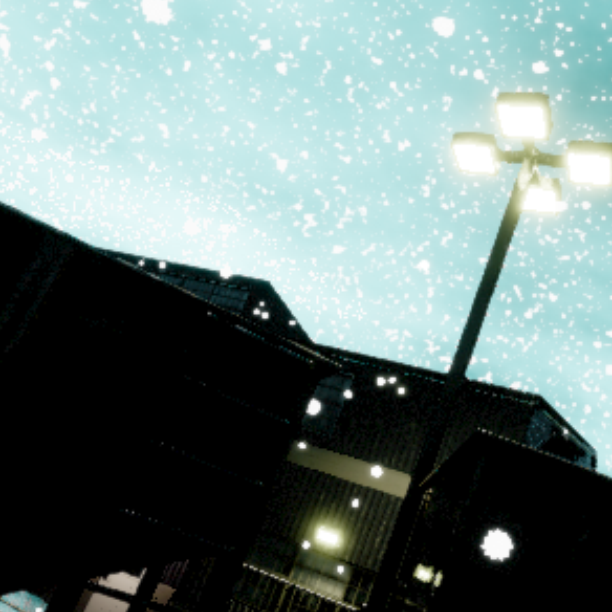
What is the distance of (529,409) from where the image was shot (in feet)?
41.7

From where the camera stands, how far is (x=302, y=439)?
572 inches

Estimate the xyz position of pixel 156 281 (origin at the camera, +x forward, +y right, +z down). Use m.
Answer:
(3.67, -0.76, -0.12)

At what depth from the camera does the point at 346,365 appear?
49.1ft

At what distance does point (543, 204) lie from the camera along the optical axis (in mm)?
10645

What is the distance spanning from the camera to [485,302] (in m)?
9.04

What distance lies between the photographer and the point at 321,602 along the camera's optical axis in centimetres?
1280

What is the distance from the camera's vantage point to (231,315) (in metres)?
3.73

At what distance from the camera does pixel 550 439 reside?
15.0 m

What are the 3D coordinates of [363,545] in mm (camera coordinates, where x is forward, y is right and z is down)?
(12833, 1157, 4723)

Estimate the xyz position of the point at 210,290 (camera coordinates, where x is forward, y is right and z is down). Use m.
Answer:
(22.09, -2.90, -0.45)

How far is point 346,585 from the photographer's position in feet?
41.8
